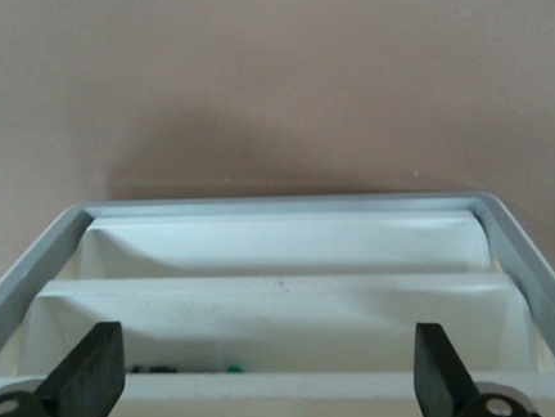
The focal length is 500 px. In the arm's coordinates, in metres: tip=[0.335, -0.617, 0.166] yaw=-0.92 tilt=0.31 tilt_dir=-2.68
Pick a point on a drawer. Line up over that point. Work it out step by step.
Drawer: at (284, 242)
Where the gripper would land: (300, 156)
Offset right in the picture ≈ -0.010 m
Offset up in the picture ≈ -0.051 m
Picture right, in the arm's axes = (cos(yaw), sin(yaw)) = (cos(-0.92), sin(-0.92)) = (0.606, -0.796)
Picture up, in the arm's axes = (-sin(yaw), cos(yaw)) = (0.796, 0.606)
Move = offset right × picture right + offset up × picture up = -0.010 × (0.606, -0.796) + (-0.051) × (0.796, 0.606) = (-0.047, -0.023) m
New position = tip + move = (0.335, -0.617) + (-0.047, -0.023) = (0.288, -0.640) m
Length of the move = √((-0.047)² + (-0.023)²) = 0.052 m
Lined up before the move (within 0.02 m)? 0.052 ≥ 0.02, so no
